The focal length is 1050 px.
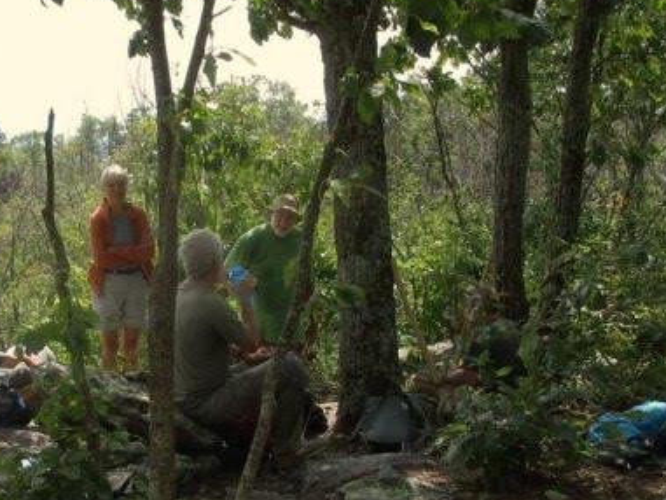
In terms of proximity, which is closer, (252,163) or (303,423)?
(303,423)

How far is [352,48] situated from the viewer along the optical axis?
549 centimetres

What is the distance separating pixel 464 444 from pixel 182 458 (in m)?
1.40

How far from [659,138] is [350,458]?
1803 cm

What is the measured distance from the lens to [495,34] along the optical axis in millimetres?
3365

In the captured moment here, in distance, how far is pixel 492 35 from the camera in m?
3.38

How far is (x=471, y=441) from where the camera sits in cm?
479

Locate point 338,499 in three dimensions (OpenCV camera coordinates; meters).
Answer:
(0.02, 1.19, 4.97)

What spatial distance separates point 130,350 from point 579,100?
3686mm

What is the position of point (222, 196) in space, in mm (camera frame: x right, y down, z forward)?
(-1015, -488, 9600)

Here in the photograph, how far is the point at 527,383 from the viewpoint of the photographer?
193 inches

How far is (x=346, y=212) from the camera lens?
19.0ft

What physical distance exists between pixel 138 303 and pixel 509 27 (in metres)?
4.29

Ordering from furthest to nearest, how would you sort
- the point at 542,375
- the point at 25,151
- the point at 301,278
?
the point at 25,151
the point at 542,375
the point at 301,278

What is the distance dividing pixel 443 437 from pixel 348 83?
7.35ft

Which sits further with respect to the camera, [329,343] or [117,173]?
[329,343]

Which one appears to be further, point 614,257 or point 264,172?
point 264,172

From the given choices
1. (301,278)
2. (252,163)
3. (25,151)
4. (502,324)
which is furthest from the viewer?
(25,151)

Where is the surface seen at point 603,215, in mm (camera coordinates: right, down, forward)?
(3241, -403, 12752)

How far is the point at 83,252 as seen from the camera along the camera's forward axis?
14.1 m

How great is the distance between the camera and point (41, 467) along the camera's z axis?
3.68 metres

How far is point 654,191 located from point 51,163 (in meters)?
15.3

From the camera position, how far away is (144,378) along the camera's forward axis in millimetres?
5894
